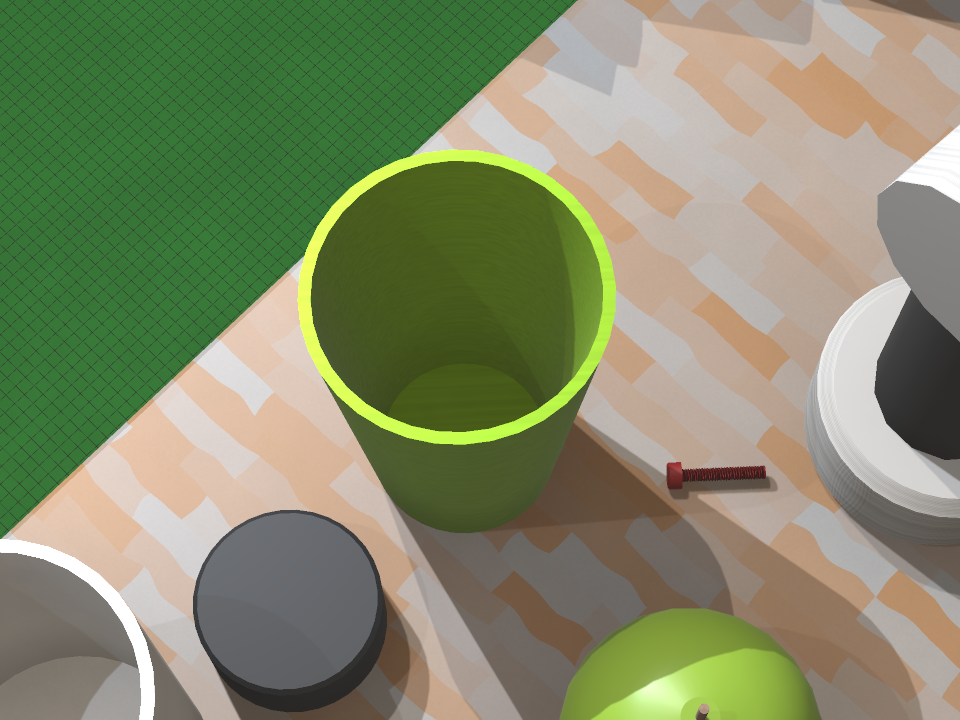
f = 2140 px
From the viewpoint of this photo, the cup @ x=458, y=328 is 592 mm away.
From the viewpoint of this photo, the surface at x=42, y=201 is 1488 mm away.
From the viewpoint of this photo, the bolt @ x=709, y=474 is 598 mm away.
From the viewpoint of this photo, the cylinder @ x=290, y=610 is 565 mm away.
